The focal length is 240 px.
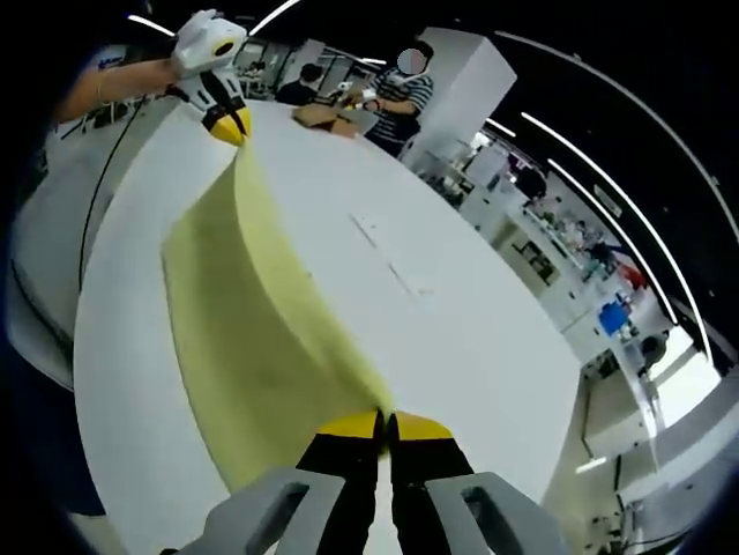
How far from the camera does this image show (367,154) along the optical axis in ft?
3.223

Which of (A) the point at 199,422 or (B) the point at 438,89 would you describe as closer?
(A) the point at 199,422

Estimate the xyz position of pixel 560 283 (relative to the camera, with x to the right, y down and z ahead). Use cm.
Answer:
(155.4, -12.0, 172.5)

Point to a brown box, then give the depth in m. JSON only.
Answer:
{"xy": [318, 113], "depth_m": 0.989}

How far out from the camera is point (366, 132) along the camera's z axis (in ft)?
4.442

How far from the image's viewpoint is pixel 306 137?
837mm

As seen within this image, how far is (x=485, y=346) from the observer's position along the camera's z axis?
0.459 metres

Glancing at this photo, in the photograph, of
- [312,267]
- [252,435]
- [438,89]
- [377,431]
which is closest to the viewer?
[377,431]

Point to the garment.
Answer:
(254, 324)

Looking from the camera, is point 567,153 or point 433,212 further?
point 567,153

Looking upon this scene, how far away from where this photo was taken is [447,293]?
51.5 cm

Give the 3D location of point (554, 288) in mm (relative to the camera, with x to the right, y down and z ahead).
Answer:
(1517, -80, 1769)

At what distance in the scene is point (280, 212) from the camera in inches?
17.10

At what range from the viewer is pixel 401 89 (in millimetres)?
1183

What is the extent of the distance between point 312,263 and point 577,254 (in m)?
5.217

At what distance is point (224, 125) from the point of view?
0.174m

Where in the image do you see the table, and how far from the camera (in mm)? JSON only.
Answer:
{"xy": [462, 335], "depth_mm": 444}

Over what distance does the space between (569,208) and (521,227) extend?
3.455 metres

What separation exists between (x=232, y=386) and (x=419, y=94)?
1761 millimetres

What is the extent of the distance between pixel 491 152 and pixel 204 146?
2.370 metres
